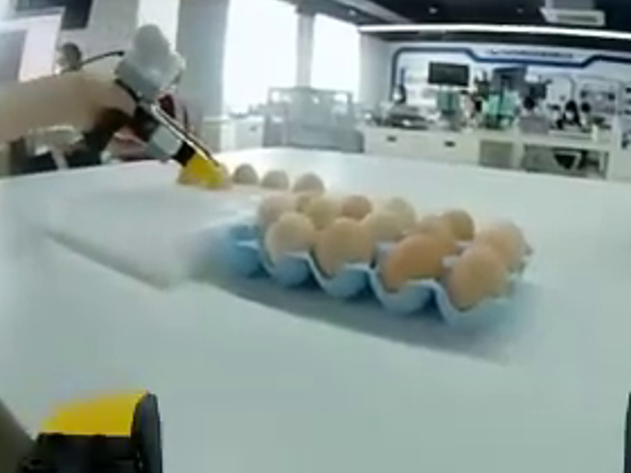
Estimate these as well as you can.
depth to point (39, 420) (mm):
189
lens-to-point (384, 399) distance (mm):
229
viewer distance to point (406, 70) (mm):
5310
